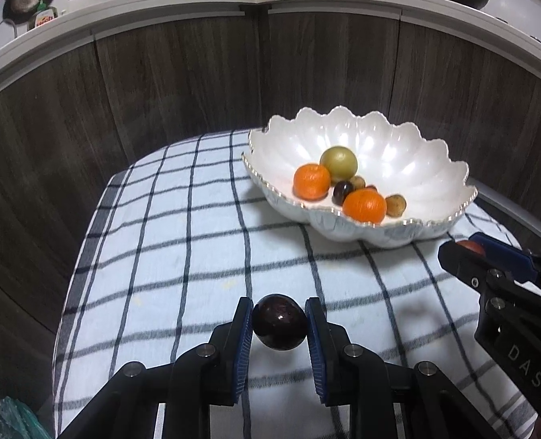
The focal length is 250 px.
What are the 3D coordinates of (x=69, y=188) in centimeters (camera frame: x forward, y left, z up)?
(35.6, 38.6, 7.0)

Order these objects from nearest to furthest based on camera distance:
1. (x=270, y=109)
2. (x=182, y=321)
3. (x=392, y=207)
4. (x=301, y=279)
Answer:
(x=182, y=321), (x=301, y=279), (x=392, y=207), (x=270, y=109)

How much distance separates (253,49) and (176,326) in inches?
27.78

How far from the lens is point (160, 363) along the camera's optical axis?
16.0cm

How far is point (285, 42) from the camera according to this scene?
0.537 meters

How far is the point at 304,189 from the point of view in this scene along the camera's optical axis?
0.280 metres

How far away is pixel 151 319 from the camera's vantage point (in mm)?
190

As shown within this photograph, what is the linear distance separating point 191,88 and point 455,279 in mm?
613

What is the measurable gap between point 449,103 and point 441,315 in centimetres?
46.1

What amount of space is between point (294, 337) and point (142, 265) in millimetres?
199

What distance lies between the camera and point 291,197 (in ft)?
0.963

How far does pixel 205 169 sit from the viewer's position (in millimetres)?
369

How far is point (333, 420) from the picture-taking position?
0.124m

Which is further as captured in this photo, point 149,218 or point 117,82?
point 117,82

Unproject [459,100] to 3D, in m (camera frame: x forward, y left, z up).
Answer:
(0.362, -0.393, 0.266)

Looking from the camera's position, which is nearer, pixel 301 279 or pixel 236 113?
pixel 301 279

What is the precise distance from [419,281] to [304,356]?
5.35 inches

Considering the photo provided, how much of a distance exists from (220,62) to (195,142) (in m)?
0.262

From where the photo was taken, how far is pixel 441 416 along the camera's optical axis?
0.036 m

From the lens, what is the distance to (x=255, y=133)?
30.9 centimetres

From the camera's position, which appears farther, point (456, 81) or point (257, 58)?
point (257, 58)

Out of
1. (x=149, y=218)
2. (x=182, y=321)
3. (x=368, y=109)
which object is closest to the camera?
(x=182, y=321)

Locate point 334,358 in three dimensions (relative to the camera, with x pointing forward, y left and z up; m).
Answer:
(0.069, -0.021, -0.045)
